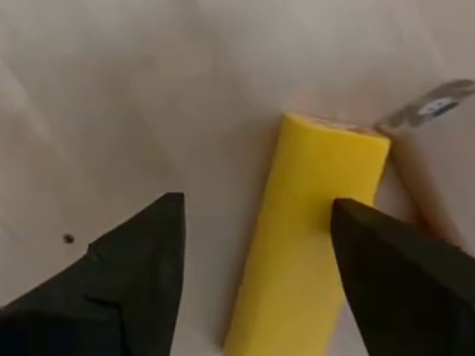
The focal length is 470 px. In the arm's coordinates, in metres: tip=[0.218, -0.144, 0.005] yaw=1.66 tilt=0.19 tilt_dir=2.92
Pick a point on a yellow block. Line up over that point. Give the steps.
Yellow block: at (307, 229)
Where the gripper would land: (254, 198)
Error right in the image ≈ 0.012 m
Error up in the image ≈ -0.006 m
Image right, in the arm's axes = (cos(yaw), sin(yaw)) = (cos(1.66), sin(1.66)) = (-0.089, 0.996)
Image up, in the arm's axes = (-sin(yaw), cos(yaw)) = (-0.996, -0.089)
Move = error right × image right + error up × image up = 0.012 × (-0.089, 0.996) + (-0.006) × (-0.996, -0.089) = (0.005, 0.012) m
Goal = tip + move = (0.218, -0.144) + (0.005, 0.012) = (0.223, -0.132) m
Length of the move = √(0.005² + 0.012²) = 0.013 m
Lined up to begin with (within 0.02 m)? 0.013 < 0.02, so yes
